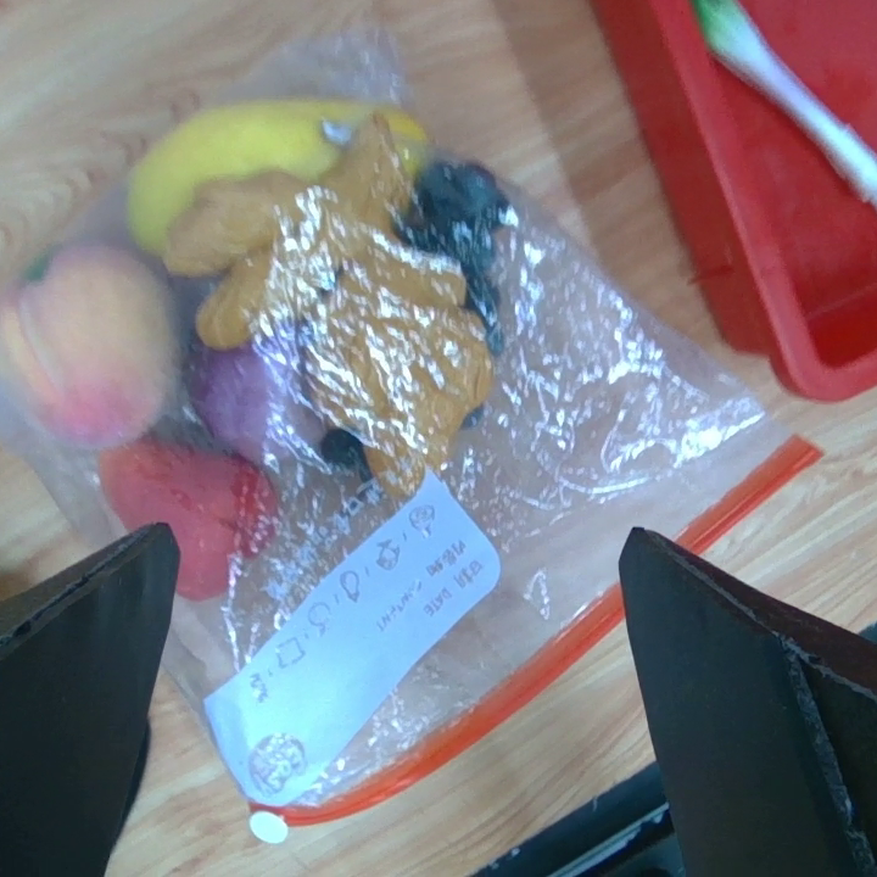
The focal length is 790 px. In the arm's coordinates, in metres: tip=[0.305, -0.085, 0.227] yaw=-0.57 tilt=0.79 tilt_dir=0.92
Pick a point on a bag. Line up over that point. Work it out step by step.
Bag: pixel (396, 549)
Going straight down, the gripper lands at: (373, 463)
Gap right in the picture ≈ 0.009 m
Gap up in the picture ≈ -0.032 m
Picture right, in the arm's axes = (cos(yaw), sin(yaw)) = (cos(-0.57), sin(-0.57)) = (0.842, -0.540)
Picture up, in the arm's axes = (-sin(yaw), cos(yaw)) = (0.540, 0.842)
Move = gap right × picture right + gap up × picture up = 0.009 × (0.842, -0.540) + (-0.032) × (0.540, 0.842) = (-0.010, -0.032) m
Target = tip + move = (0.305, -0.085) + (-0.010, -0.032) = (0.295, -0.117) m
Distance to move = √((-0.010)² + (-0.032)²) = 0.034 m
Lined up already (within 0.02 m)? 0.034 ≥ 0.02, so no
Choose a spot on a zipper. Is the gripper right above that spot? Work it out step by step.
Zipper: pixel (584, 641)
Going straight down, the gripper lands at: (373, 463)
Gap right in the picture ≈ 0.078 m
Gap up in the picture ≈ -0.065 m
Picture right, in the arm's axes = (cos(yaw), sin(yaw)) = (cos(-0.57), sin(-0.57)) = (0.842, -0.540)
Picture up, in the arm's axes = (-sin(yaw), cos(yaw)) = (0.540, 0.842)
Move = gap right × picture right + gap up × picture up = 0.078 × (0.842, -0.540) + (-0.065) × (0.540, 0.842) = (0.031, -0.097) m
Target = tip + move = (0.305, -0.085) + (0.031, -0.097) = (0.336, -0.182) m
Distance to move = √(0.031² + (-0.097)²) = 0.102 m
Lined up (within 0.02 m)? 0.102 ≥ 0.02, so no
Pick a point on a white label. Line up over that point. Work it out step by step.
White label: pixel (353, 630)
Going straight down, the gripper lands at: (373, 463)
Gap right in the picture ≈ -0.007 m
Gap up in the picture ≈ -0.063 m
Picture right, in the arm's axes = (cos(yaw), sin(yaw)) = (cos(-0.57), sin(-0.57)) = (0.842, -0.540)
Picture up, in the arm's axes = (-sin(yaw), cos(yaw)) = (0.540, 0.842)
Move = gap right × picture right + gap up × picture up = -0.007 × (0.842, -0.540) + (-0.063) × (0.540, 0.842) = (-0.040, -0.049) m
Target = tip + move = (0.305, -0.085) + (-0.040, -0.049) = (0.265, -0.134) m
Distance to move = √((-0.040)² + (-0.049)²) = 0.063 m
Lined up already (within 0.02 m)? 0.063 ≥ 0.02, so no
